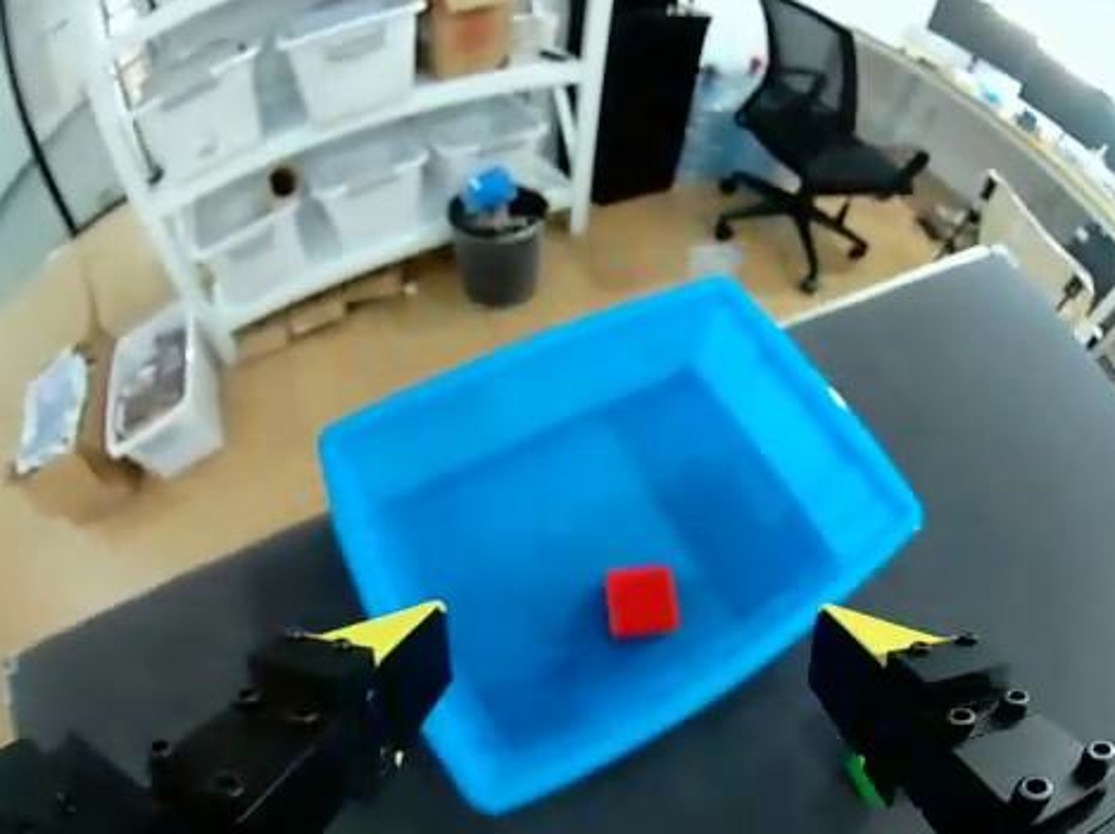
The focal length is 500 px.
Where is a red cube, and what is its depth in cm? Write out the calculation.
Position in the image: (645, 602)
Edge pixels: (603, 605), (677, 599)
Apparent span = sqrt((677 - 603)^2 + (605 - 599)^2) = 74 px
True span ≈ 3.3 cm
Distance = focal length * true span / apparent span = 500 * 3.3 / 74 = 22.3 cm
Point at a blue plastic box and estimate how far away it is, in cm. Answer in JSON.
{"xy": [391, 469], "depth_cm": 22.4}
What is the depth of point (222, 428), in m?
0.987
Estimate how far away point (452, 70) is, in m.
0.848
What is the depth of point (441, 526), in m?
0.242
